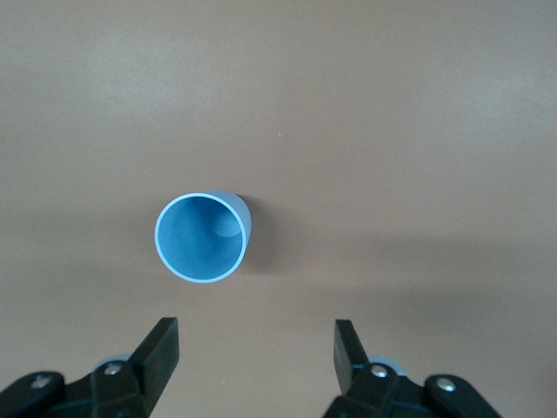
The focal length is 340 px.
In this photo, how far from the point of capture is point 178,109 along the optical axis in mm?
370

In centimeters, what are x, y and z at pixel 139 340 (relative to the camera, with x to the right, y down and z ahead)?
(-17.9, 16.5, 42.4)

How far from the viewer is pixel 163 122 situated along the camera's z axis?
1.225ft

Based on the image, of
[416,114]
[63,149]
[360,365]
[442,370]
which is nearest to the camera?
[360,365]

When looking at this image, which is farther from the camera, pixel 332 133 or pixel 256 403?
pixel 256 403

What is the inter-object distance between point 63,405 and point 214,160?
0.301 meters

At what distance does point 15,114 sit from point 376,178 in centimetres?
41.5

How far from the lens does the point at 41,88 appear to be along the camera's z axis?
1.225 feet

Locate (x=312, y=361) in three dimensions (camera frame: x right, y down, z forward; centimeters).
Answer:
(3.9, 18.8, 41.7)

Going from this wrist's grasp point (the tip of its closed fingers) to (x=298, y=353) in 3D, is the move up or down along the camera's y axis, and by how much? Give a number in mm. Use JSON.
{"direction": "down", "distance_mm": 117}

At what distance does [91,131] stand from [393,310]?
16.01 inches

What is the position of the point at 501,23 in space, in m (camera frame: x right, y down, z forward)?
(0.225, -0.190, 0.340)

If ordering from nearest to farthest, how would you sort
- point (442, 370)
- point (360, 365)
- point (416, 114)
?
point (360, 365)
point (416, 114)
point (442, 370)

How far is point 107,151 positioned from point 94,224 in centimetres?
8.9

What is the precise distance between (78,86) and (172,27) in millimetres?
125

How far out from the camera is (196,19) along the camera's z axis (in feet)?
1.157

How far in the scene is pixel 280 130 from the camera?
36.9cm

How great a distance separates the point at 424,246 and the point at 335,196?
0.387 ft

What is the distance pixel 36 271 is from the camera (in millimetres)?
413

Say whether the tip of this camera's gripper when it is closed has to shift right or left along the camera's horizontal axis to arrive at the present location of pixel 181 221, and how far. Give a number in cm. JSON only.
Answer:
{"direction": "left", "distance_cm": 8.8}

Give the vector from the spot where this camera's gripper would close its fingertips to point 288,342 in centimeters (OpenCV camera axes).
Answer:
(2.0, 10.3, 25.0)

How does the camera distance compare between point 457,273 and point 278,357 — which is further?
point 278,357

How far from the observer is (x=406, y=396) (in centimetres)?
10.3

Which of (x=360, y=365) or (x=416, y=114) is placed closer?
(x=360, y=365)

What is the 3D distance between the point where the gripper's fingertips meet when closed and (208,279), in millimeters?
139

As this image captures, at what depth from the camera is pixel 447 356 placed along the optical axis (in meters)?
0.407

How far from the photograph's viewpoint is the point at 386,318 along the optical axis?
40.2cm
